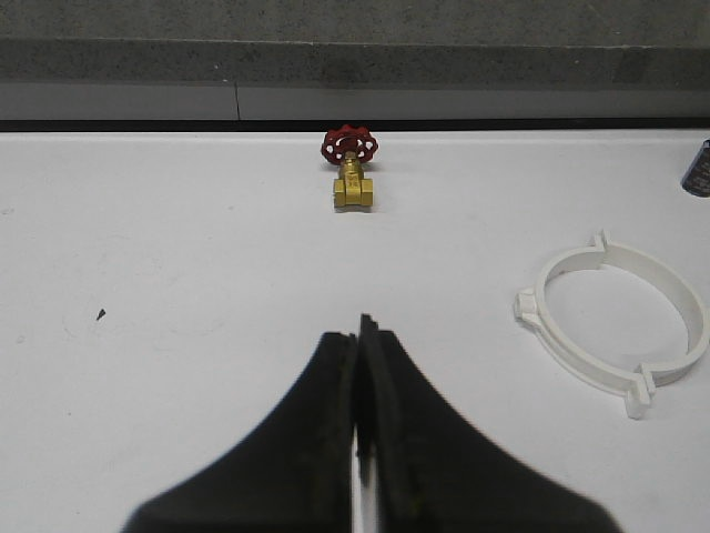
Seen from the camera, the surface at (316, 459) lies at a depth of 0.070 meters.
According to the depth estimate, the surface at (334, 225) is 0.466 meters from the camera.
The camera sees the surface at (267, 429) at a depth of 0.079 meters.
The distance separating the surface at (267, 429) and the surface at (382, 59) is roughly 0.474 meters.
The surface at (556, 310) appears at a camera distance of 0.410 meters.
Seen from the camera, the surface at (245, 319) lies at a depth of 0.392 meters.
